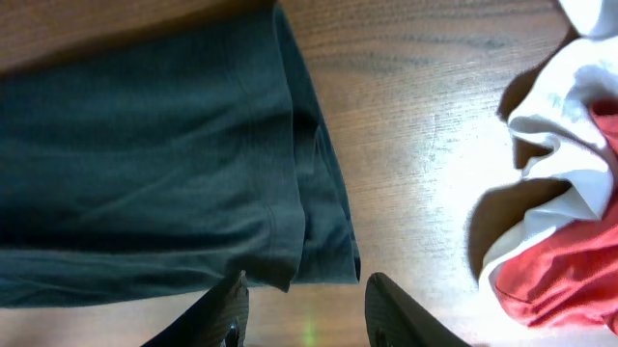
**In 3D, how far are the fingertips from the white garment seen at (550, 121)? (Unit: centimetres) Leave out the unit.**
14.9

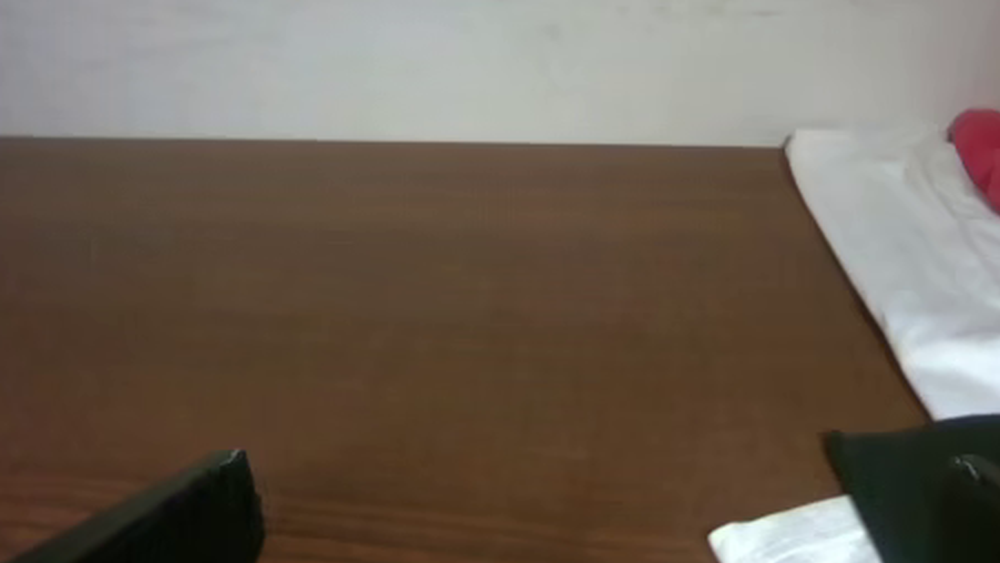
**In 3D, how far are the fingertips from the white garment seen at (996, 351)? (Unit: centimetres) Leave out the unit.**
34.1

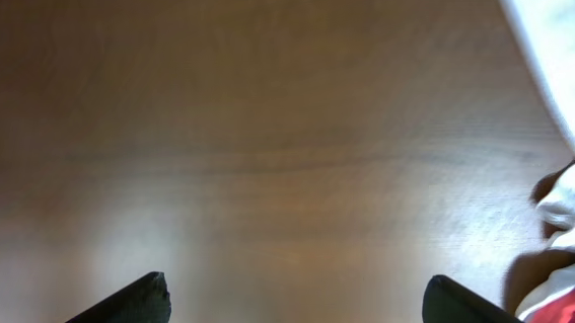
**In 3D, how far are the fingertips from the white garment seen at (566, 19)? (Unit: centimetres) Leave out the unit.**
23.5

